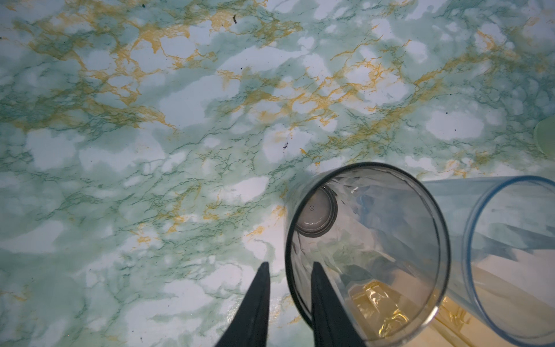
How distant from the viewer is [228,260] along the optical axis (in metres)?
0.225

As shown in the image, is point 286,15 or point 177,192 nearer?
point 177,192

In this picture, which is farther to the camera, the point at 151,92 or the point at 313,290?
the point at 151,92

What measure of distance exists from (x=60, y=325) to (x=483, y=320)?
1.193 feet

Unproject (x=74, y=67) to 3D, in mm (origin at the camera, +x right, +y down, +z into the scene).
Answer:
(-238, -100, 217)

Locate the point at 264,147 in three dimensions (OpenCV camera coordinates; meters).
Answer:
(-0.027, -0.018, 0.235)

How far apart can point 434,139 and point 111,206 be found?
40.1 cm

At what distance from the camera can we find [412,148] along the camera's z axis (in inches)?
10.07

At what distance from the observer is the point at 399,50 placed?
0.860ft

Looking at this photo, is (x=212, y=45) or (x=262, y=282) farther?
(x=212, y=45)

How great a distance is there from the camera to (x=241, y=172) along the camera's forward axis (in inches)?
9.09

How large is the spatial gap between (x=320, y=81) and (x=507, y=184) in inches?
7.65

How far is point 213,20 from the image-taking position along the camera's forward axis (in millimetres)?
238

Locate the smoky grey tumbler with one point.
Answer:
(375, 240)

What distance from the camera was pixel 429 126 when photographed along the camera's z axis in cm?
26.0

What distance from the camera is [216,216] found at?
0.225m

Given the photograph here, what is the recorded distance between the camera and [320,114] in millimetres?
245

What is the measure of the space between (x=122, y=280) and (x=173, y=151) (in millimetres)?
142
